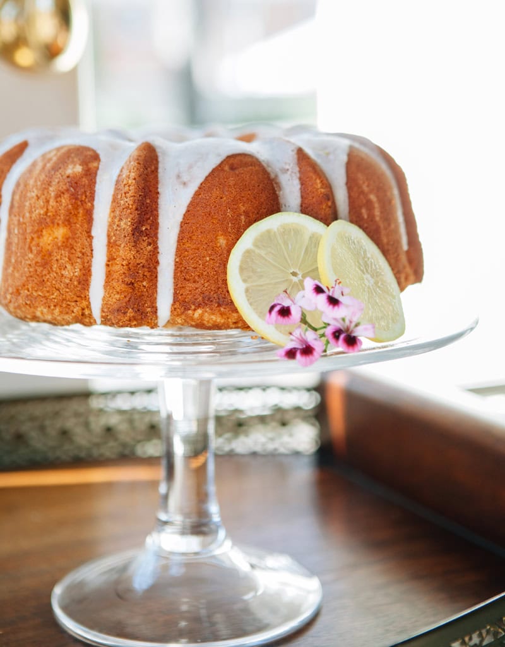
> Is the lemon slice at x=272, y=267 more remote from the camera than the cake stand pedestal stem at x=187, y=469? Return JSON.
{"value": false}
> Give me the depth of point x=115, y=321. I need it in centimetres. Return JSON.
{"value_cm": 60.4}
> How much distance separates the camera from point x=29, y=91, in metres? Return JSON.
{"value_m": 0.889}
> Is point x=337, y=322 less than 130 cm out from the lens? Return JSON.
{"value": true}
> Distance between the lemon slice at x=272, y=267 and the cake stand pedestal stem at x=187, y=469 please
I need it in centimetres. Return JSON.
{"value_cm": 14.3}
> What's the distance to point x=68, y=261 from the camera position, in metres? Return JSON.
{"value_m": 0.619}
